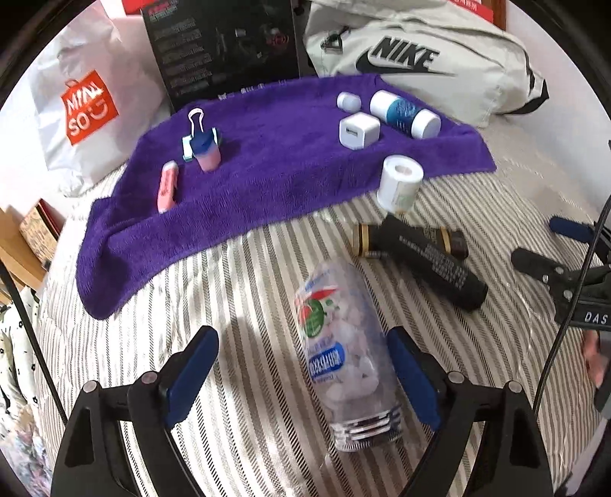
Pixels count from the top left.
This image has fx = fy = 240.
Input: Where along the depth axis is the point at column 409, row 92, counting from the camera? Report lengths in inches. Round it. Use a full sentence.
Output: Seen from the camera, the point at column 409, row 92 lies at a depth of 10 inches.
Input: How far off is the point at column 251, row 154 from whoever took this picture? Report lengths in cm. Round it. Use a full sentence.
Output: The range from the camera to the point at column 251, row 154 is 20 centimeters.
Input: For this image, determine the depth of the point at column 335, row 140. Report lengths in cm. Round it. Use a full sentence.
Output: Looking through the camera, the point at column 335, row 140 is about 20 centimeters away.
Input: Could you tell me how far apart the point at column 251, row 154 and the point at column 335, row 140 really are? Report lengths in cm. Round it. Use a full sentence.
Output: The point at column 251, row 154 and the point at column 335, row 140 sit about 8 centimeters from each other.
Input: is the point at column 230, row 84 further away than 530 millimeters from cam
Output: No.
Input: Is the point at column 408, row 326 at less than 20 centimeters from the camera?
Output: Yes.
